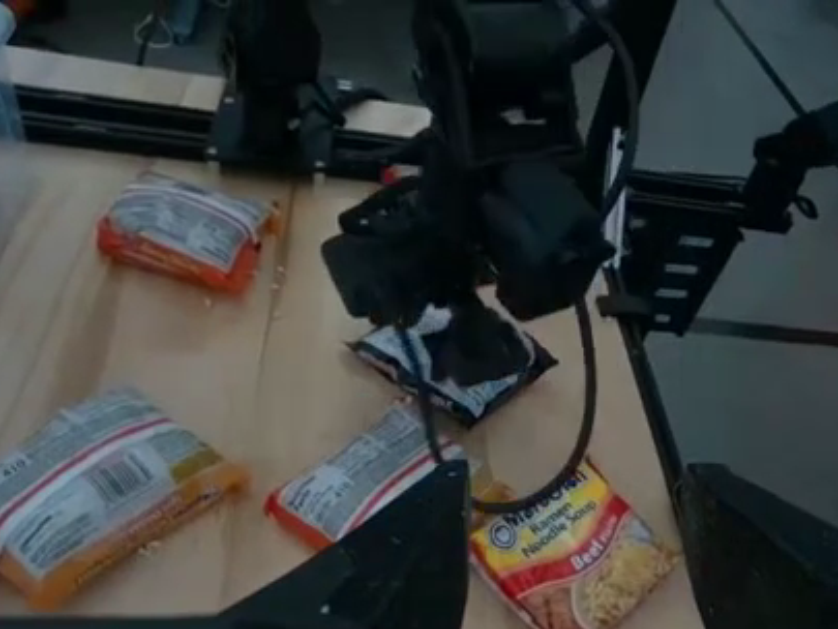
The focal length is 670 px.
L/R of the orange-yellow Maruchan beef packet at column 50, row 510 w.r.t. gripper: left
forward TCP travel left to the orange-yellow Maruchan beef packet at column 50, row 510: 24.1 cm
